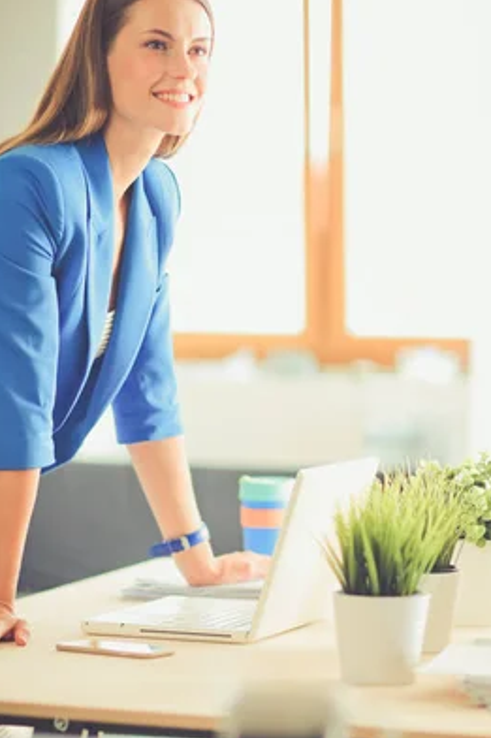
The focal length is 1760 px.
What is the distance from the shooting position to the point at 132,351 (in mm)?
2597

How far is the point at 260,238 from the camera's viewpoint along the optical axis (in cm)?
562

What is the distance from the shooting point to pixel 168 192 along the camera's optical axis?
2694 millimetres

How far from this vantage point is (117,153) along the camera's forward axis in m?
2.49

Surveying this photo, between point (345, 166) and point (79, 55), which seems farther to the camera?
point (345, 166)

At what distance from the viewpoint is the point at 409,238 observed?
5.42 m

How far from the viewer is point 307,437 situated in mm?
5318

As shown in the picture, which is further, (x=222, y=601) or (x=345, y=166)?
(x=345, y=166)

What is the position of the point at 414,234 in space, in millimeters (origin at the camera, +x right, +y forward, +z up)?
(518, 5406, 411)

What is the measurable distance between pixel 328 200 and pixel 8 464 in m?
3.37

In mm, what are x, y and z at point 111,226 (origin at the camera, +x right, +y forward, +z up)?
(-187, 2483, 199)

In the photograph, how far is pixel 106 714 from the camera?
74.8 inches

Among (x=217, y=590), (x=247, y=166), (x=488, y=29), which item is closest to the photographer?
(x=217, y=590)

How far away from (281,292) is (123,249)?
3.06 metres

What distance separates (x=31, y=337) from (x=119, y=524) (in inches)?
87.4

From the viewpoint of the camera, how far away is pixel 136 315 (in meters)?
2.58

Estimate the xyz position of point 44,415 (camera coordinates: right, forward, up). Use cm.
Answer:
(-26, 230, -6)

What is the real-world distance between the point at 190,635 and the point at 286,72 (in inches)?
137

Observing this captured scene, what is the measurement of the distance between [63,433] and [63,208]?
0.42m

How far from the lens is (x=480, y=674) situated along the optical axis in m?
1.93

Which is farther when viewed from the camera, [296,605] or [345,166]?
[345,166]

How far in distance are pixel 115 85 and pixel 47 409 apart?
0.46 metres

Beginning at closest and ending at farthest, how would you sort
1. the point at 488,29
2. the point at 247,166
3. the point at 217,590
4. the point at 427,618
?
1. the point at 427,618
2. the point at 217,590
3. the point at 488,29
4. the point at 247,166
